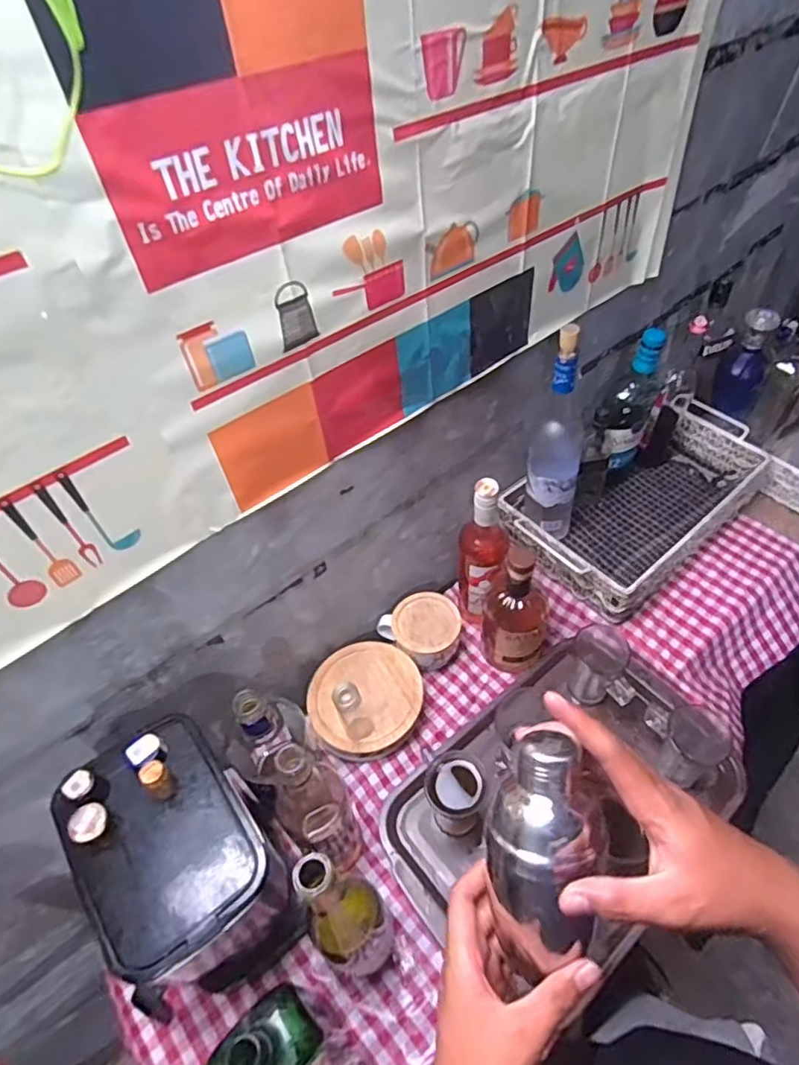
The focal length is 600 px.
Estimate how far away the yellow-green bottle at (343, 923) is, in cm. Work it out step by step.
Endpoints: (318, 852), (359, 979)
Real span ≈ 12.2 cm
Span in pixels = √((359 - 318)² + (979 - 852)²) = 133 px
Distance from the camera = focal length × real span / span in pixels = 600 × 12.2 / 133 = 55.0 cm
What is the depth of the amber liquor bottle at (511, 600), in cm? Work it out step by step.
Endpoints: (515, 543), (514, 673)
Real span ≈ 17.7 cm
Span in pixels = √((515 - 514)² + (673 - 543)²) = 130 px
Distance from the camera = focal length × real span / span in pixels = 600 × 17.7 / 130 = 81.7 cm
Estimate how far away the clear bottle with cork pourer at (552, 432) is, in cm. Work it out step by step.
Endpoints: (577, 323), (543, 531)
Real span ≈ 29.7 cm
Span in pixels = √((577 - 543)² + (531 - 323)²) = 211 px
Distance from the camera = focal length × real span / span in pixels = 600 × 29.7 / 211 = 84.5 cm
